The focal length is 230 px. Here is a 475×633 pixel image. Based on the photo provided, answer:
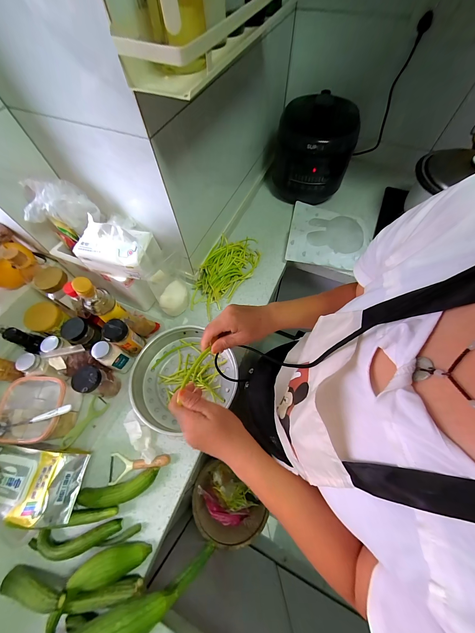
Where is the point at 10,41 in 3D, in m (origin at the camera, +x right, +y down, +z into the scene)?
(-0.347, -0.420, 0.346)

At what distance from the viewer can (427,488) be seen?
0.156 meters

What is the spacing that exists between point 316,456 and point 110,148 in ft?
2.016

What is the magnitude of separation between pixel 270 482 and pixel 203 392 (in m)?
0.324

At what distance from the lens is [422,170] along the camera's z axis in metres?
0.664

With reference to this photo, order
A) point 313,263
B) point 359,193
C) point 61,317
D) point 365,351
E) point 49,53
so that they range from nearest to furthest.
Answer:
point 365,351
point 49,53
point 61,317
point 313,263
point 359,193

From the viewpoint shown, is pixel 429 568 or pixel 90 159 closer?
pixel 429 568

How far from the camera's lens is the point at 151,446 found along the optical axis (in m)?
0.528

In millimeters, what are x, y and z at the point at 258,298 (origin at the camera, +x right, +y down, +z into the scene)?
(67, -57, 723)

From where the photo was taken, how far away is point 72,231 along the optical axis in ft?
1.903

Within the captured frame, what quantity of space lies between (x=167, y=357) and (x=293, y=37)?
1.055 meters

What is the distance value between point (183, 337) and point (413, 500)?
576 millimetres

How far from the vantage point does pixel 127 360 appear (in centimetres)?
59.0

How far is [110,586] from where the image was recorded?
408mm

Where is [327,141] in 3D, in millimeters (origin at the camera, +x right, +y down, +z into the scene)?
(274, -535, 693)

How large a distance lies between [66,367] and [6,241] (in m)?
0.389

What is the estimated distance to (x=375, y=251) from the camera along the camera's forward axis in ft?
0.935

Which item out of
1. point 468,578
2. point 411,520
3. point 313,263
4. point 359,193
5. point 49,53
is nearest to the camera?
point 468,578

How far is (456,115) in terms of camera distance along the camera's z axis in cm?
75.7

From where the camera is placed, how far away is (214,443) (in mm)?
289

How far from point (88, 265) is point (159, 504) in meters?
0.564

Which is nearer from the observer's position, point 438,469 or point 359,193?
point 438,469

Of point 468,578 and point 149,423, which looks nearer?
point 468,578
